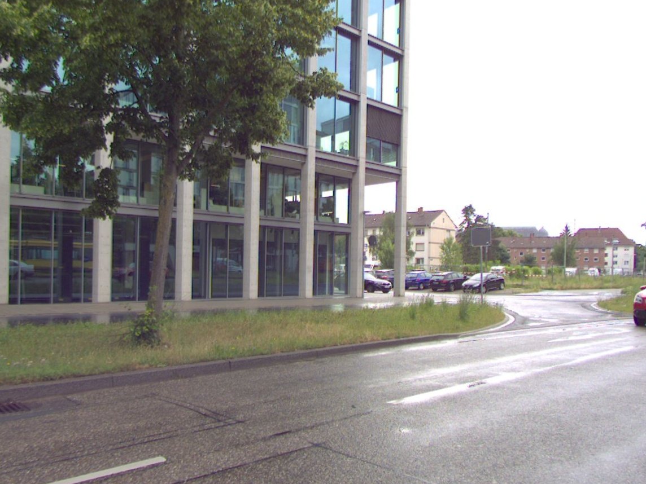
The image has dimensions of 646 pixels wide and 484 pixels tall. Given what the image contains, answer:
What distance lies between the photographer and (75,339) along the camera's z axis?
33.5ft

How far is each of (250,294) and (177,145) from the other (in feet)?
52.7

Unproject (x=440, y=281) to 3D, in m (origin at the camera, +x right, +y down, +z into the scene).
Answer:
(9.01, 3.01, 45.54)

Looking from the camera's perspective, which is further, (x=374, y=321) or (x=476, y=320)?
(x=476, y=320)

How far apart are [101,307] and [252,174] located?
33.3ft

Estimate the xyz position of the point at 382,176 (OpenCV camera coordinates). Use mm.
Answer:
(3356, -3676, 33888)

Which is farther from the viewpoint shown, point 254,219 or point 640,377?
point 254,219

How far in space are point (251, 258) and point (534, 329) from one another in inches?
521

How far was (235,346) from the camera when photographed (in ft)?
32.5

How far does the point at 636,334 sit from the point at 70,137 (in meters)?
14.2

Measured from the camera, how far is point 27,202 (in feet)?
64.8

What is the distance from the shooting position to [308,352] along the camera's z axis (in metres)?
9.87

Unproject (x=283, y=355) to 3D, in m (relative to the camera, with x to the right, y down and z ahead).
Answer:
(-0.67, 1.86, 9.44)

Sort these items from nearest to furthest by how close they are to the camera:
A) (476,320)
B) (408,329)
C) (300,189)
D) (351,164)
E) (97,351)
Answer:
1. (97,351)
2. (408,329)
3. (476,320)
4. (300,189)
5. (351,164)

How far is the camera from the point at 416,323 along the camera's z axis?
15246 mm

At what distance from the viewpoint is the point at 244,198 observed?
2588 centimetres

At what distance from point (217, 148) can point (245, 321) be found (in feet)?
13.5

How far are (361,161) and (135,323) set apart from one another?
23568mm

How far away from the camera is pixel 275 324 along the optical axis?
555 inches

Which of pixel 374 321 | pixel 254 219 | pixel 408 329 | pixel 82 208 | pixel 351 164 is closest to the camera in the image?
pixel 82 208

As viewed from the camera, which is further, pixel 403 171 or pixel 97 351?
pixel 403 171

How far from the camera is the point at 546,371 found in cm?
891

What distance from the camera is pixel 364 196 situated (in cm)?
3181
